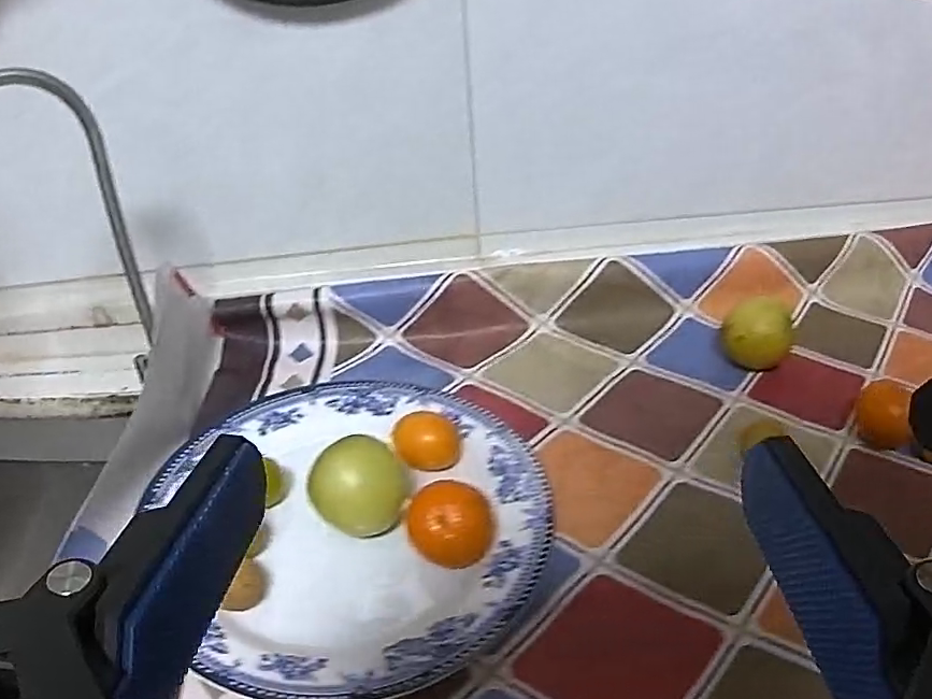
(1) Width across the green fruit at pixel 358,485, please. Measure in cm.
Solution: 4.5 centimeters
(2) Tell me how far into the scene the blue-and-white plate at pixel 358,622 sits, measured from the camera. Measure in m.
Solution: 0.254 meters
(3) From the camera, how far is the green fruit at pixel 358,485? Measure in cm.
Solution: 28.5 centimeters
